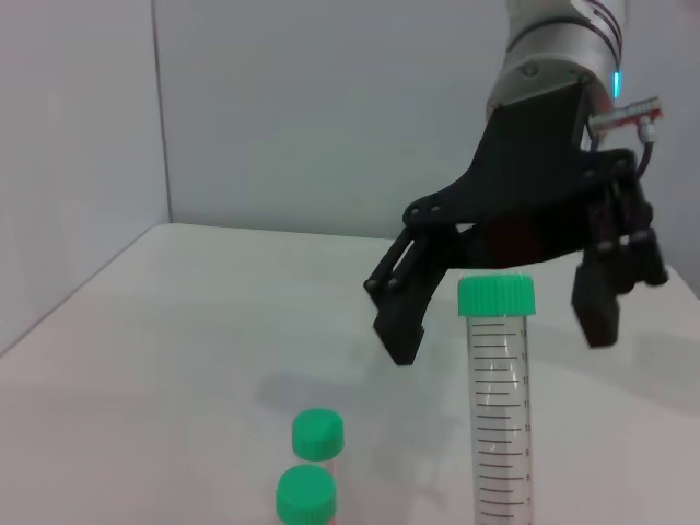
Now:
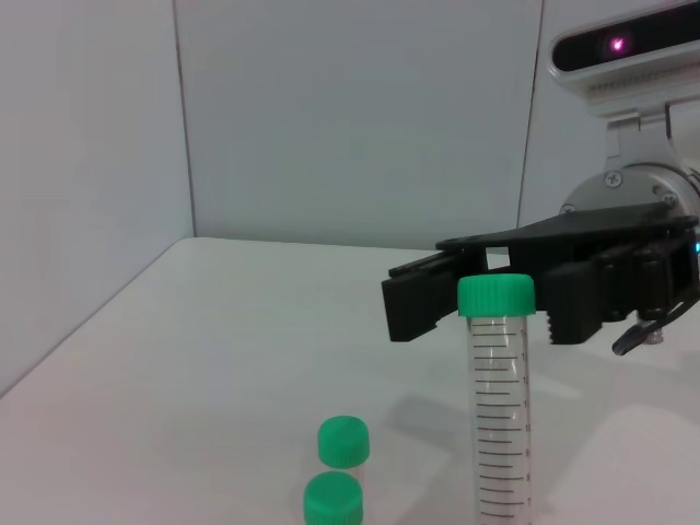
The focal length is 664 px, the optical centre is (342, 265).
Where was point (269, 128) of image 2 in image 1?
[247, 115]
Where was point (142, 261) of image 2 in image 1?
[115, 248]
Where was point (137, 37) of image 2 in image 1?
[112, 19]
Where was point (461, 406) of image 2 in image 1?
[434, 398]
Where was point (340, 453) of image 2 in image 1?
[315, 446]
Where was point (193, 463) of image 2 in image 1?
[164, 454]
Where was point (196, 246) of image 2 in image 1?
[170, 233]
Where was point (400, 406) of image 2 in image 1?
[375, 398]
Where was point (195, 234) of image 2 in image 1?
[169, 222]
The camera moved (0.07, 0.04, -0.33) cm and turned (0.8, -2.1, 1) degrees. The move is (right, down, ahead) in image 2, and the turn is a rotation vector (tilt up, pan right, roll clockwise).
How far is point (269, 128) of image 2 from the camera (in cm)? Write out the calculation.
In image 1: (247, 115)
Lens distortion: small
With the camera's turn undone = (247, 115) rotated by (-0.8, 2.1, -1) degrees = (269, 127)
Parallax in y = 127 − 128 = -1 px, too small to triangulate
Estimated depth ≈ 72.9 cm
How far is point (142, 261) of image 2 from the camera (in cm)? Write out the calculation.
In image 1: (115, 248)
Lens distortion: small
With the camera's turn undone = (115, 248) rotated by (-0.8, 2.1, -1) degrees = (142, 261)
Parallax in x = 142 − 142 = 0 px, too small to triangulate
Estimated depth ≈ 68.3 cm
